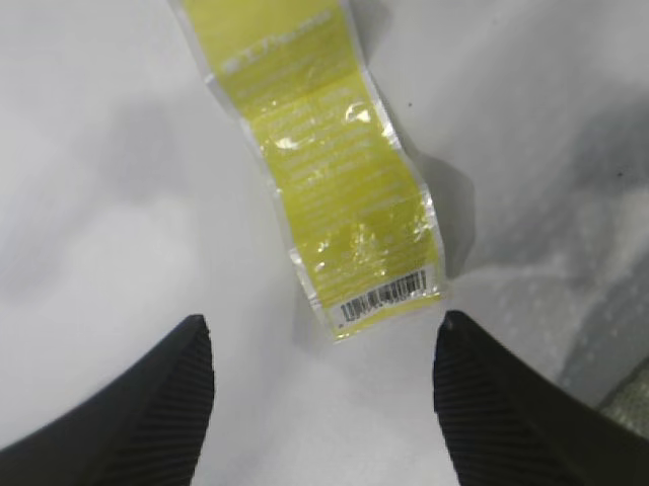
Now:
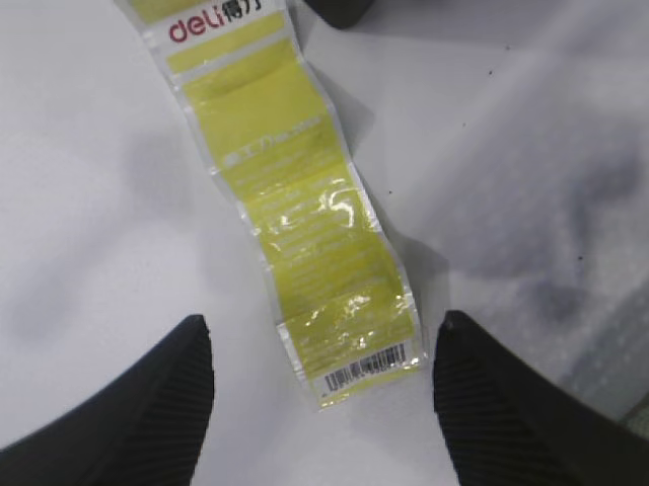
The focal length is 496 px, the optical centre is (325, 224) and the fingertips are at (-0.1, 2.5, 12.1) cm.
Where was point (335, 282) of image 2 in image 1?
[350, 203]
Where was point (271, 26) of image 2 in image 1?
out of view
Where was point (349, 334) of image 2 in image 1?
[366, 260]
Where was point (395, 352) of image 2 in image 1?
[416, 280]
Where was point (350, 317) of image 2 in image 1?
[367, 241]
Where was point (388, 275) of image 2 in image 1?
[409, 194]
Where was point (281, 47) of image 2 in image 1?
out of view
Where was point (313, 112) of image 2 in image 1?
[323, 6]
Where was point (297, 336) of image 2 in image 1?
[310, 262]
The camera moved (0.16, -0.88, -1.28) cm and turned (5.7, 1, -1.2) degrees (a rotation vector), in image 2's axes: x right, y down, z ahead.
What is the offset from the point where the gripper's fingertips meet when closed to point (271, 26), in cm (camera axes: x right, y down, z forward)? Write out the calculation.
Same point in image 1: out of view, so can't triangulate
Depth: about 14.0 cm
Right of the camera = (x - centre x) * depth / focal length = (271 - 325) * 14.0 / 496 = -1.5 cm
Down from the camera = (y - centre y) * depth / focal length = (26 - 224) * 14.0 / 496 = -5.6 cm
From the fingertips = (right, down, depth) - fingertips = (-1.5, -5.6, 14.0) - (-0.1, 2.5, 12.1) = (-1.4, -8.1, 1.9) cm
Between the fingers? no
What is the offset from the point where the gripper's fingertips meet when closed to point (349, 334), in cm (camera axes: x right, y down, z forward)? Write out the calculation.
Same point in image 1: (366, 260)
Lens distortion: small
Without the rotation = (366, 260) rotated by (-5.7, -1, 1.2) degrees = (356, 311)
Parallax in y = 311 - 334 = -23 px
Pixels from centre = 311 - 224 = 87 px
Depth = (focal length * move down - pixels from centre * move ahead) / parallax = (496 * (-0.88) - 87 * (-1.28)) / (-23) = (-436.48 - (-111.36)) / (-23) = -325.12 / (-23) = 14.1 cm
Right of the camera = (x - centre x) * depth / focal length = (349 - 325) * 14.1 / 496 = 0.7 cm
Down from the camera = (y - centre y) * depth / focal length = (334 - 224) * 14.1 / 496 = 3.1 cm
From the fingertips = (right, down, depth) - fingertips = (0.7, 3.1, 14.1) - (-0.1, 2.5, 12.1) = (0.8, 0.6, 2.0) cm
Between the fingers? no
